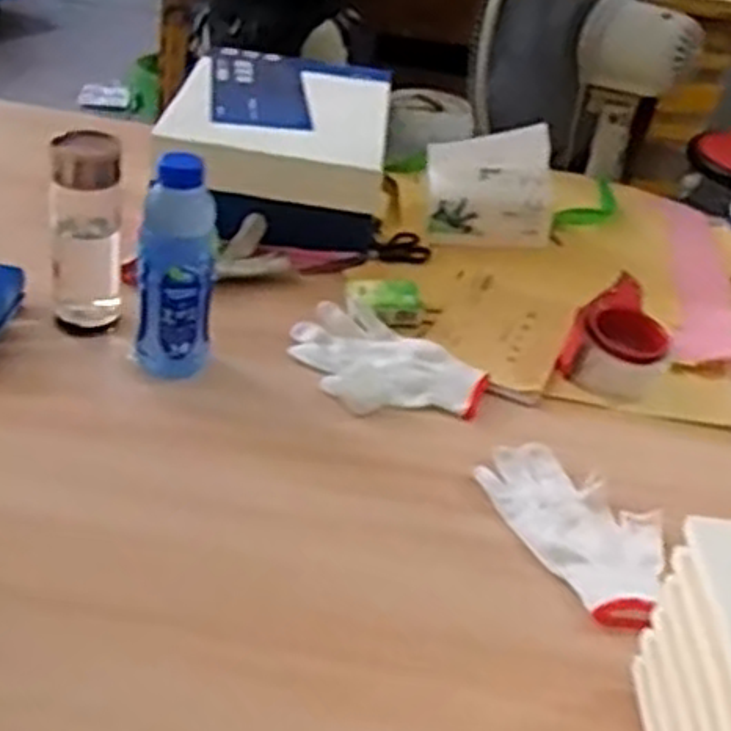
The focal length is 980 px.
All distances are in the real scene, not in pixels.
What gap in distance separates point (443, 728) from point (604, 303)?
1.611 feet

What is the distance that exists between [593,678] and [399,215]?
2.085 ft

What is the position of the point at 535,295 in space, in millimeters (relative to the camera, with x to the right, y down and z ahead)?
(180, -75, 1057)

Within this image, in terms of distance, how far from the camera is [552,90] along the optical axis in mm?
1448

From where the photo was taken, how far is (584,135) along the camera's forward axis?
1.438m

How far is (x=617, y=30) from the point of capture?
131.1cm

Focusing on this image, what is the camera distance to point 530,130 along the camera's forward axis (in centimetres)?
109.4

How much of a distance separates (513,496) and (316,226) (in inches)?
16.55

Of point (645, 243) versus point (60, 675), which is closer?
point (60, 675)

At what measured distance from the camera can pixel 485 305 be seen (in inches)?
40.61

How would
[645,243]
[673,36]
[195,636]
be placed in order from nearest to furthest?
[195,636] < [645,243] < [673,36]

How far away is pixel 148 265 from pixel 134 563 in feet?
0.865

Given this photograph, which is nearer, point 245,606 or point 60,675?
point 60,675

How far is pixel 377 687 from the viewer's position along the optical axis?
64.7 centimetres

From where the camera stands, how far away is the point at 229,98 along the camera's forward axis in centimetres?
116.4

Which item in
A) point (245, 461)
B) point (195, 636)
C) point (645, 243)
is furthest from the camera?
point (645, 243)

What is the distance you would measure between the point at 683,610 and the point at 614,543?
180 mm

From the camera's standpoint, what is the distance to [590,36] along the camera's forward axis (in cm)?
132.3

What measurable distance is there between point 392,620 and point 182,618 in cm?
14.7

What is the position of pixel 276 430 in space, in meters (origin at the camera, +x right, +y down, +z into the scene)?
(-0.078, 0.056, 0.844)

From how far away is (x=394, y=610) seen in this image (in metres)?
0.698

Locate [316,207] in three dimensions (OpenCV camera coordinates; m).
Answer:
(-0.055, -0.174, 1.073)

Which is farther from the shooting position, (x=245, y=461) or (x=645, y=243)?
(x=645, y=243)
